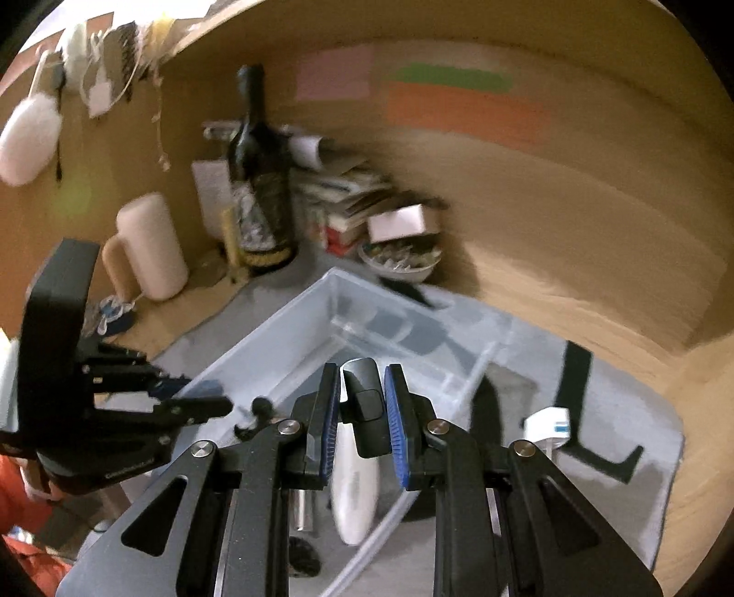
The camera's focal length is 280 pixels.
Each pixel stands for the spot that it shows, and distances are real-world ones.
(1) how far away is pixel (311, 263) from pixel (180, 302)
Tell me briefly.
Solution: Roughly 8.1 inches.
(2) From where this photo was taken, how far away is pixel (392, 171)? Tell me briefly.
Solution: Its depth is about 14.7 inches.
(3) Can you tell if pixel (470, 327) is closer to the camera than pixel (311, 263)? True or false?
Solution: true
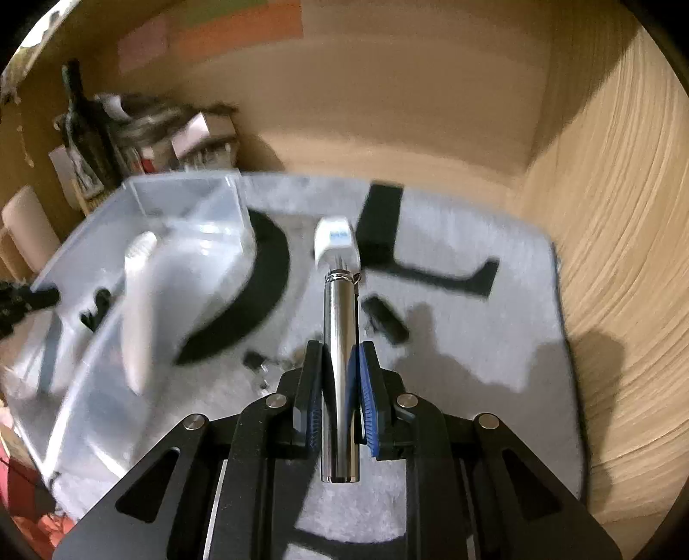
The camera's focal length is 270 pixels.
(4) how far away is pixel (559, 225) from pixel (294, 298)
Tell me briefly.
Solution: Roughly 10.8 inches.
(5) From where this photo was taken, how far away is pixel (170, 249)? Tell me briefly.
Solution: Its depth is about 9.7 inches.
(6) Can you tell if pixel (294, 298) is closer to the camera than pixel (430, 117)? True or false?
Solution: true
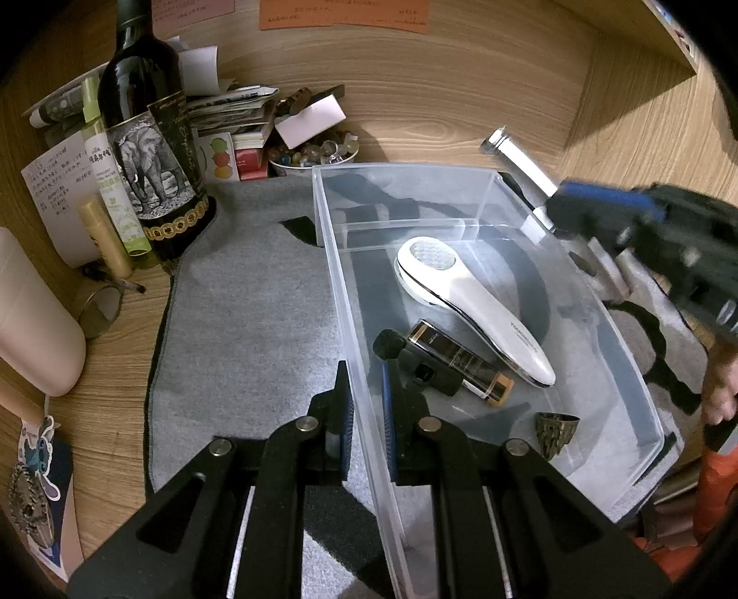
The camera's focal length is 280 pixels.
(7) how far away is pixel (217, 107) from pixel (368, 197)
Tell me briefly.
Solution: Roughly 6.5 inches.
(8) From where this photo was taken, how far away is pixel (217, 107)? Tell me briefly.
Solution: Its depth is about 7.2 inches.
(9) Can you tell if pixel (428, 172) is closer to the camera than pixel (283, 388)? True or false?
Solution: false
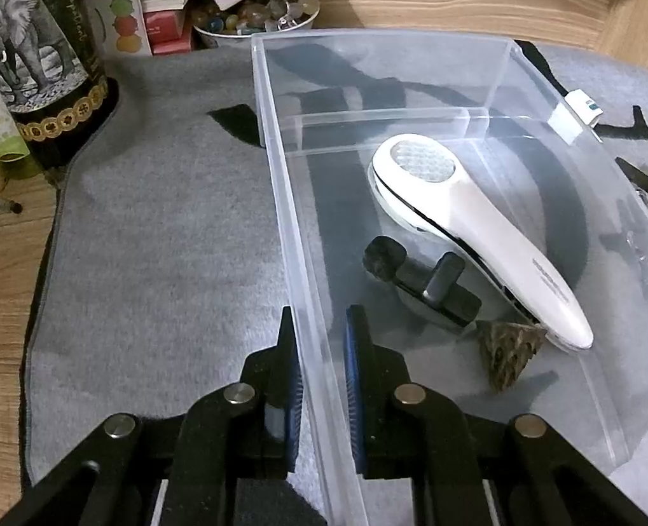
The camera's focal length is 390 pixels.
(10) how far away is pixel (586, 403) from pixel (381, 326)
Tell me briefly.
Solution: Roughly 4.6 inches.
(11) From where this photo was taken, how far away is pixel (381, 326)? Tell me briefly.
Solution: Its depth is about 7.1 inches.
